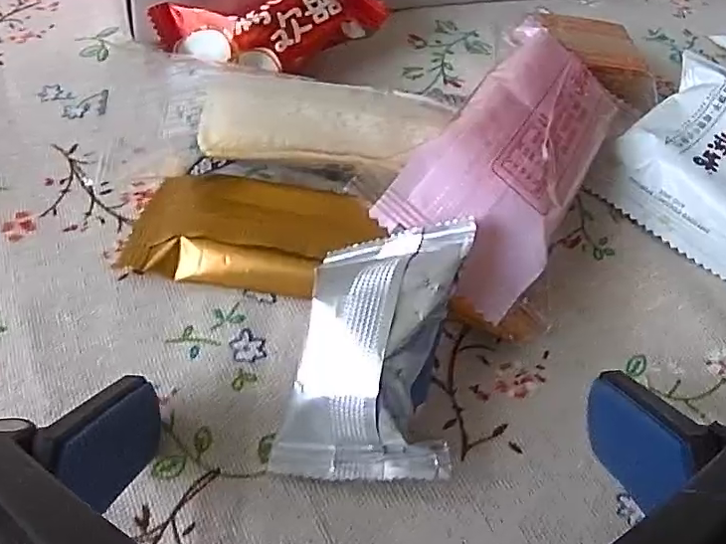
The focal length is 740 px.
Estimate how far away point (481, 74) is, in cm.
26.1
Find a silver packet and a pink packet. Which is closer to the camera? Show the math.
Silver packet: at (373, 364), depth ≈ 14.5 cm
Pink packet: at (516, 143), depth ≈ 17.7 cm
Compare the depths: 14.5 < 17.7
Closer: silver packet
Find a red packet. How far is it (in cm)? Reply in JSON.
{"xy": [277, 10], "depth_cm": 22.6}
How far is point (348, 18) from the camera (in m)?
0.242
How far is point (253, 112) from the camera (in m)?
0.198
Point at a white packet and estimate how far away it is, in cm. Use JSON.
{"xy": [714, 163], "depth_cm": 20.6}
